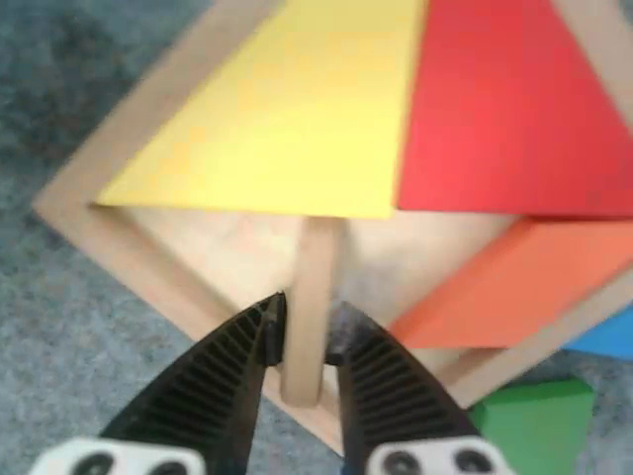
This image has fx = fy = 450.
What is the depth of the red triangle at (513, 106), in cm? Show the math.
Physical size ≈ 4.4 cm
Edges: (412, 102), (617, 111)
Apparent size = √((617 - 412)² + (111 - 102)²) = 205 px
Distance from the camera = focal length · physical size / apparent size = 450 · 4.4 / 205 = 9.7 cm
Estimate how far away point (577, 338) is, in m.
0.122
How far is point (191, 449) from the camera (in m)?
0.077
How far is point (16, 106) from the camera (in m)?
0.104
